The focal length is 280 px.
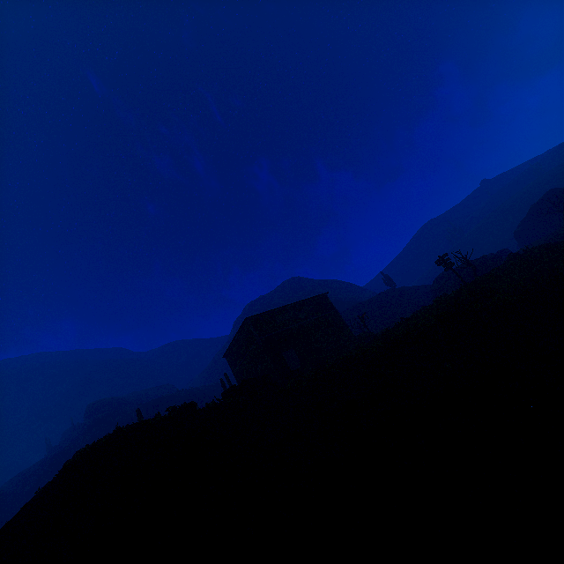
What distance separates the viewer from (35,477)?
41.9m

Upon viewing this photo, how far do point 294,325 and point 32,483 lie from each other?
47.8 meters

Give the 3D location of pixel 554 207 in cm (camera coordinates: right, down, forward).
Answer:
(3379, -923, 3494)

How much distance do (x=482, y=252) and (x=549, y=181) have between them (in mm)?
17352

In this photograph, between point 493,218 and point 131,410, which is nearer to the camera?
point 131,410

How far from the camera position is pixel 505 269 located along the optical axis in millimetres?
19391

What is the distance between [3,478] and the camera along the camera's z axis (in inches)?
2258

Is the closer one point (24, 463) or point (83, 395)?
point (24, 463)

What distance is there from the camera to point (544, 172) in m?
64.2

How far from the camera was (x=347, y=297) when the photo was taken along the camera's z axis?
62.1 metres

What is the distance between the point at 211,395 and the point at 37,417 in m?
54.4

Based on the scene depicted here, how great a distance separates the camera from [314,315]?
28.2 meters

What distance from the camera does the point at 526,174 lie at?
2950 inches

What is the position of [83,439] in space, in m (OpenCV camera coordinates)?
(-31.71, 25.10, 45.00)

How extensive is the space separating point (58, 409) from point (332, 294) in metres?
76.3

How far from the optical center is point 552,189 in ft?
135

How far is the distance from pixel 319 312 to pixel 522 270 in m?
16.3

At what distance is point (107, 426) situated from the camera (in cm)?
4584

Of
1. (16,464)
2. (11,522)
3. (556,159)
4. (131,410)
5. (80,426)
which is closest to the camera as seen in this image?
(11,522)

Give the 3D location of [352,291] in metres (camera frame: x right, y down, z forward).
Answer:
(17.45, 2.28, 69.38)

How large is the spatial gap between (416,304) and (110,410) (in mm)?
56744

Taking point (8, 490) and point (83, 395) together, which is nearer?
point (8, 490)

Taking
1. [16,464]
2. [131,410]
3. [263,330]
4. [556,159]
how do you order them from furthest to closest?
[556,159]
[16,464]
[131,410]
[263,330]
